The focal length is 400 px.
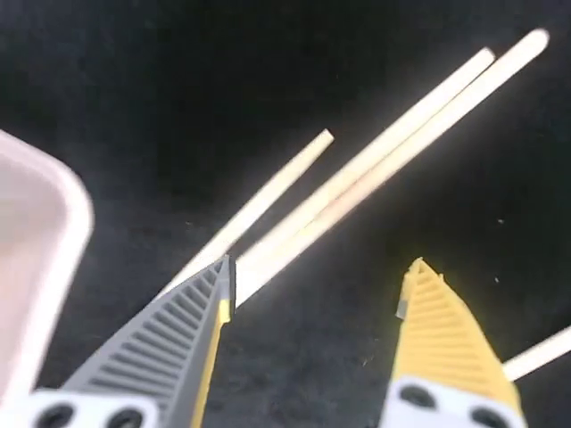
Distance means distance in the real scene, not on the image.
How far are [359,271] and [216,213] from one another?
53 mm

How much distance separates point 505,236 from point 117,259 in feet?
0.432

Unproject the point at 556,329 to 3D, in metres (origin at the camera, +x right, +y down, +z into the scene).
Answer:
(0.093, 0.040, 0.134)

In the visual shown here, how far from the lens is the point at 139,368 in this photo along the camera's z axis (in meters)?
0.082

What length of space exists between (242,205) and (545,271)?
100 millimetres

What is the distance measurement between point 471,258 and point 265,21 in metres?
0.099

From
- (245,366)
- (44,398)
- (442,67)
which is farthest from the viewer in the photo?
(245,366)

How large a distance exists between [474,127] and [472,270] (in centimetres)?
4.6

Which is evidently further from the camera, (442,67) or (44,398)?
(442,67)

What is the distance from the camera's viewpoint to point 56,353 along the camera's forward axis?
161mm

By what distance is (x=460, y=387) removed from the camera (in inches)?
3.06

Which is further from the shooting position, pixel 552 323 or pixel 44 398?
pixel 552 323

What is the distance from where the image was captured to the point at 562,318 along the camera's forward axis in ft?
0.437

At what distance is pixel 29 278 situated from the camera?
0.153 meters

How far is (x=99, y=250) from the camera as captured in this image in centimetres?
14.7

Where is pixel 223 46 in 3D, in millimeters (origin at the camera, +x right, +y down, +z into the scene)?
(-16, -50, 126)

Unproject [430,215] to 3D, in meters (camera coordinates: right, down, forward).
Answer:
(0.050, 0.002, 0.131)

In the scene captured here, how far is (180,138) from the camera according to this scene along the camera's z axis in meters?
0.134

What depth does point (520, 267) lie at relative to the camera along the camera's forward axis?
0.131 m

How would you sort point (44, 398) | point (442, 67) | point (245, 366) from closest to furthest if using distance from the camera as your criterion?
1. point (44, 398)
2. point (442, 67)
3. point (245, 366)

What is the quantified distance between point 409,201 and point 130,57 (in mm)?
100

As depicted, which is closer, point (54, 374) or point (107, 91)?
point (107, 91)

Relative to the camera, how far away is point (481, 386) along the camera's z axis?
0.077 m
